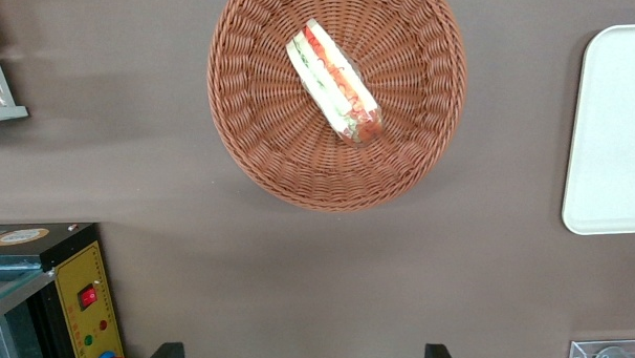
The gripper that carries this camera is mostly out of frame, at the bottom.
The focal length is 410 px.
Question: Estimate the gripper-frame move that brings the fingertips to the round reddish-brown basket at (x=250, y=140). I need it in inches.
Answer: Left by 3.7 inches; up by 3.6 inches; forward by 14.3 inches.

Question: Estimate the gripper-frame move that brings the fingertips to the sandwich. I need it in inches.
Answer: Right by 0.4 inches; up by 5.9 inches; forward by 11.1 inches.

